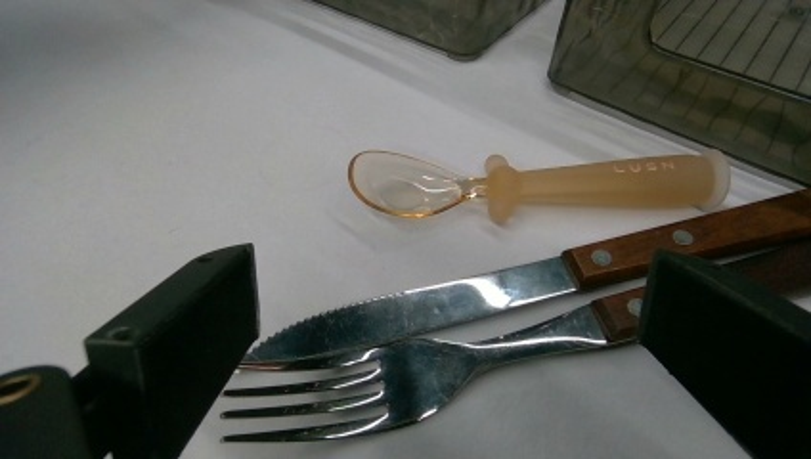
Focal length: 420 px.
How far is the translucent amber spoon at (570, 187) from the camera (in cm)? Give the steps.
Real size: about 13.3 cm
Opposite edges: (352, 187), (727, 187)
Size in pixels = 727 - 352 = 375 px
Depth = focal length * real size / size in pixels = 420 * 13.3 / 375 = 14.9 cm
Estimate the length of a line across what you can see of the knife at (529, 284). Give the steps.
Real size: about 1.3 cm
Opposite edges: (525, 264), (534, 301)
Size in pixels = sqrt((534 - 525)^2 + (301 - 264)^2) = 38 px
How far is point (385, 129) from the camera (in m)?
0.183
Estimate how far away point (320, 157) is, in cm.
17.6
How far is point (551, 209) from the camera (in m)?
0.151
